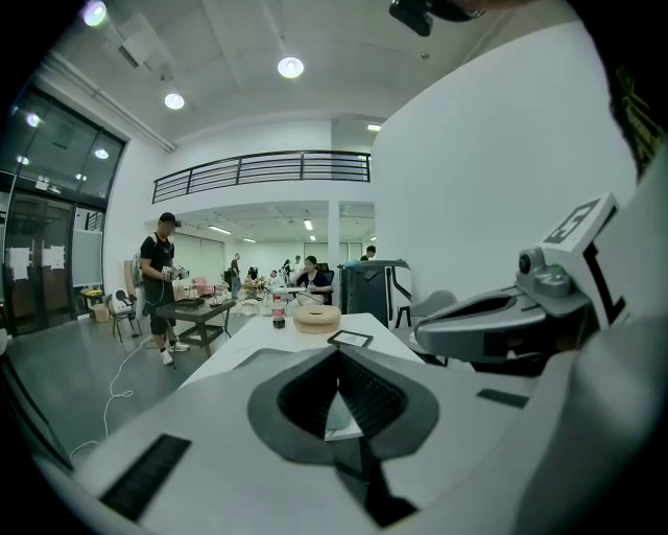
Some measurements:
1. Does pixel (272, 260) or pixel (276, 196) sit farther from the camera? Tell me briefly.
Pixel (272, 260).
2. Which is farther from the spot the photo was taken from, pixel (346, 183) or pixel (209, 263)? Tell me briefly.
Probably pixel (209, 263).
3. Estimate the distance between the camera and pixel (309, 242). Round it. Answer in a sentence.
It's roughly 6.0 meters from the lens.
4. Depth reading at pixel (391, 126)? Round it. Answer in a sentence.
That's 2.0 meters.
5. Under 1.3 meters from the camera, pixel (310, 185)?
Nope.
6. Between pixel (346, 183) and pixel (209, 263), what's the distance? Round it. Answer in a sentence.
My estimate is 5.8 meters.
7. how far is it pixel (309, 242) to pixel (391, 126)
Round it. Answer in a sentence.
They're about 4.6 meters apart.
8. distance pixel (272, 260) and pixel (310, 185)
Round it. Answer in a sentence.
I'd say 3.7 meters.
